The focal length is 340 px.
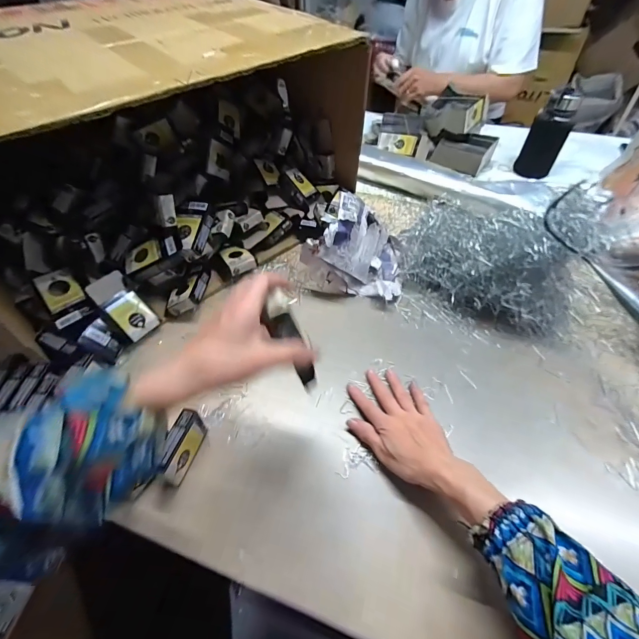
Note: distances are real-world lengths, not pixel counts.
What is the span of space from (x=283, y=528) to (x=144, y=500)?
16.0 cm

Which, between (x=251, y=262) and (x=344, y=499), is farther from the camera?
(x=251, y=262)

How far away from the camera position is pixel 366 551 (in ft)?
1.242

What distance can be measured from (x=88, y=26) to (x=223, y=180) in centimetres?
27.1

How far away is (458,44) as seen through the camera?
39.91 inches

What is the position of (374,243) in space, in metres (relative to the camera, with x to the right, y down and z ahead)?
(0.094, -0.130, 0.590)

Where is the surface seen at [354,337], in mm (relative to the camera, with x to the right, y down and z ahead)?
(56, 28, 557)

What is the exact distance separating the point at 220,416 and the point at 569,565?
37.8 cm

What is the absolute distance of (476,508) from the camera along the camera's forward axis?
0.319 meters

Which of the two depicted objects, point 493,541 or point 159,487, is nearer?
point 493,541

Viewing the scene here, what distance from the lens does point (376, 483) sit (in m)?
0.411

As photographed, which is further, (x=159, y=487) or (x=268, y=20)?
(x=268, y=20)

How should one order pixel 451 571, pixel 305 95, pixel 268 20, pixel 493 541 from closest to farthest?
pixel 493 541, pixel 451 571, pixel 268 20, pixel 305 95

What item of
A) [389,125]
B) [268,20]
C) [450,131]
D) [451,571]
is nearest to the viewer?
[451,571]

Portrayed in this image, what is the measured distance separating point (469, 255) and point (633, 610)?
412 mm

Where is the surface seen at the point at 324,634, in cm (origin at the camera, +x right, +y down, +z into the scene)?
(0.5, 32.2, 35.2)

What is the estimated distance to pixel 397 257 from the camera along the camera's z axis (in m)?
0.617

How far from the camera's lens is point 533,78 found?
1751mm

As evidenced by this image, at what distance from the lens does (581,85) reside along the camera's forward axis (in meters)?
1.963

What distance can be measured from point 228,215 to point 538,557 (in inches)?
22.91

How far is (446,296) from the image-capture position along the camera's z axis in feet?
1.883

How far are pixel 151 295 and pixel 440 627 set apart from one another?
571mm

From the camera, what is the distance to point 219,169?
656 millimetres
